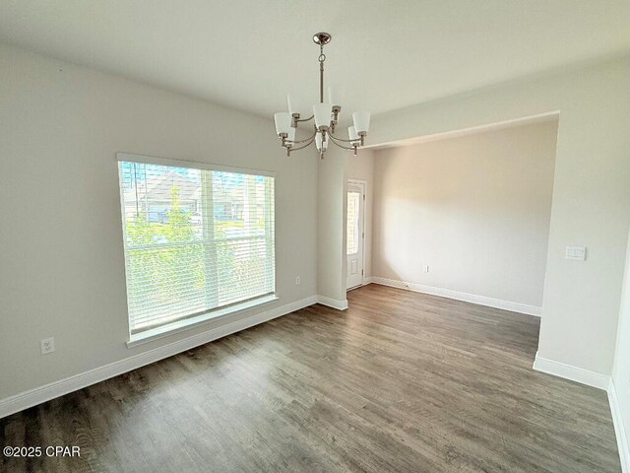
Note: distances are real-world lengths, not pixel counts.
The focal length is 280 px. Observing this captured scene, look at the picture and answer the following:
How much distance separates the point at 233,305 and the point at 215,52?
9.08 ft

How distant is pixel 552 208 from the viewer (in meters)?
2.65

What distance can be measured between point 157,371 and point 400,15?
11.7ft

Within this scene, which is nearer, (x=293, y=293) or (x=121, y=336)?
(x=121, y=336)

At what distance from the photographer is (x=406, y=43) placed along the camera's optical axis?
2023 millimetres

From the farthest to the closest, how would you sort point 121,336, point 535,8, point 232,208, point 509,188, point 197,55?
point 509,188, point 232,208, point 121,336, point 197,55, point 535,8

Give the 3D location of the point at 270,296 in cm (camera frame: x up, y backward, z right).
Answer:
(-86, -403, -65)

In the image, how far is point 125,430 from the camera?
1.98 meters

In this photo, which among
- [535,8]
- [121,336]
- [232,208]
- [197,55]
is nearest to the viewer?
[535,8]

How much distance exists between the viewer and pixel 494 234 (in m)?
4.48

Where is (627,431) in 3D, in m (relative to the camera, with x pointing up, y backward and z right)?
(-1.23, -1.76, 1.98)

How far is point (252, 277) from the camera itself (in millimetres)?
3789

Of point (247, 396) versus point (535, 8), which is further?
point (247, 396)

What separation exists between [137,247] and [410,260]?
15.0 feet

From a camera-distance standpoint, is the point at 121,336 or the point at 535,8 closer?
the point at 535,8

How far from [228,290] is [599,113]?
4.11m

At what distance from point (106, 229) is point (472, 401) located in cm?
349

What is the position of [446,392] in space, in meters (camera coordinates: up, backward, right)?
(-1.35, -2.40, 1.14)

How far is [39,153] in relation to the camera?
7.14 feet

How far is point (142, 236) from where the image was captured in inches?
107

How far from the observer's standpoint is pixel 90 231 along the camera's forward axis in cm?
244

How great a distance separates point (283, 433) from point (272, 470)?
11.3 inches

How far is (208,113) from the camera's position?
3156 mm
